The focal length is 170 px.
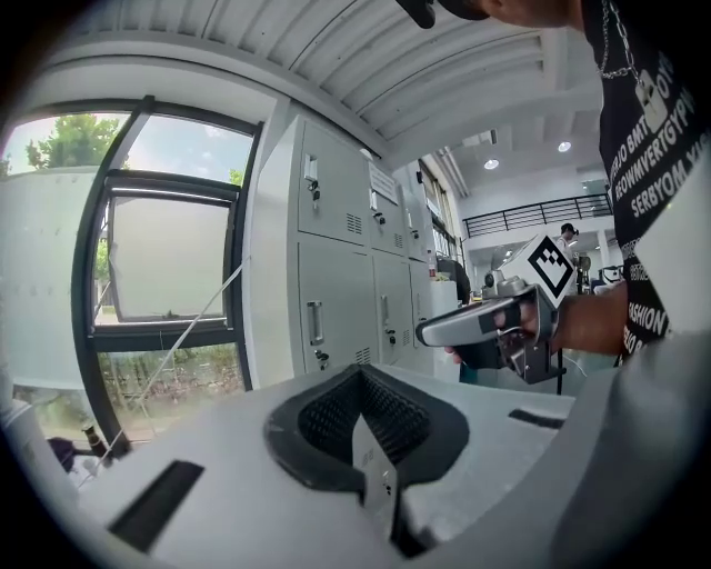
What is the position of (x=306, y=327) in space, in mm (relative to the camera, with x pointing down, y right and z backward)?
(107, -125, -394)

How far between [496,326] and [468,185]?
27.046 ft

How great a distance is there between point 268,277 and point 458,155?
282.22 inches

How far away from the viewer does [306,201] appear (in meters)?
0.424

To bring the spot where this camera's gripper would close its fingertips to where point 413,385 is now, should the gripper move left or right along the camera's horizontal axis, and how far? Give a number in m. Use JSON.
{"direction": "right", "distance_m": 0.022}

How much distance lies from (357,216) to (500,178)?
792.4 cm

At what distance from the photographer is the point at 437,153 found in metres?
4.015

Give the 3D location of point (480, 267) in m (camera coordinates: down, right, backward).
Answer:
(-0.670, 5.051, -5.989)

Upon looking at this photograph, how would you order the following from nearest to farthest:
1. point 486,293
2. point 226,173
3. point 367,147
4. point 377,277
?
point 486,293 < point 377,277 < point 226,173 < point 367,147

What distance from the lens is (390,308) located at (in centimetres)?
66.1

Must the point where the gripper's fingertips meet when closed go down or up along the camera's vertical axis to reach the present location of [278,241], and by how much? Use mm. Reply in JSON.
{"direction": "up", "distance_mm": 164}

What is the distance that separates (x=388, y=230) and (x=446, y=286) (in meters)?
0.636

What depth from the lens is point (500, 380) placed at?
1224mm

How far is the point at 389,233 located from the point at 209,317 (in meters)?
1.088

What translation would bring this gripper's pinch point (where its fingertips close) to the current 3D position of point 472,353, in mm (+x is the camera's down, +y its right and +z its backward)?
(39, 143, -76)

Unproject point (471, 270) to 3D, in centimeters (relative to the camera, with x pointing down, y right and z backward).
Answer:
(-50.1, 441.3, -576.4)

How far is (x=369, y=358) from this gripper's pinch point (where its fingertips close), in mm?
482

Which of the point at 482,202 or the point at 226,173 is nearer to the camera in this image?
the point at 226,173

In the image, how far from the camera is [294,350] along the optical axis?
36.7 cm

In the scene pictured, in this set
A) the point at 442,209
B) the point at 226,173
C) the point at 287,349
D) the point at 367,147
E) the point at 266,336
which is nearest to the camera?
the point at 287,349

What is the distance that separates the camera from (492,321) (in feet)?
0.463

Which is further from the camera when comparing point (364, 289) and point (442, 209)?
point (442, 209)

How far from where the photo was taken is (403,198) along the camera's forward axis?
84.9 centimetres

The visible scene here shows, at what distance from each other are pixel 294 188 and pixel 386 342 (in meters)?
0.598

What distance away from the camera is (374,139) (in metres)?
1.387

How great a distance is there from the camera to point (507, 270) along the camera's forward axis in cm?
17.2

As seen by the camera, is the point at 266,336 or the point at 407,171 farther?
the point at 407,171
